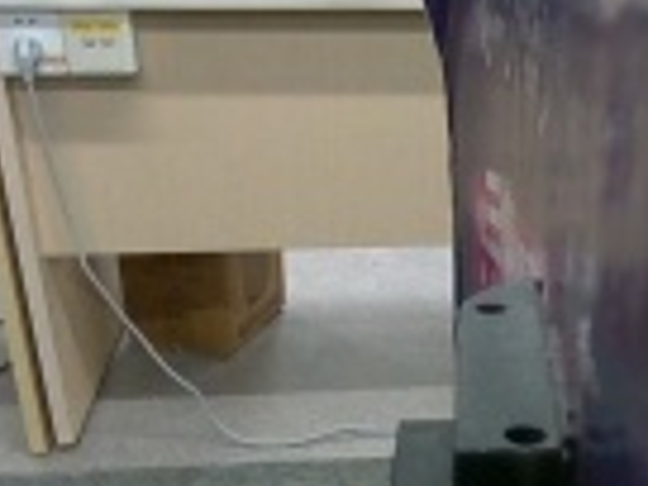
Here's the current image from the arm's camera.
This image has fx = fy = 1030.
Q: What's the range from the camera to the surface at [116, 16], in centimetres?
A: 137.2
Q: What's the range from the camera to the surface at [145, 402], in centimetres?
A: 178.0
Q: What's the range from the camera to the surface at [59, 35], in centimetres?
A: 138.6
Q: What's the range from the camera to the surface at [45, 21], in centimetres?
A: 137.8
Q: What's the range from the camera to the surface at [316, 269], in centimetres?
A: 221.2
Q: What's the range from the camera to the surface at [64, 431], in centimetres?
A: 166.4
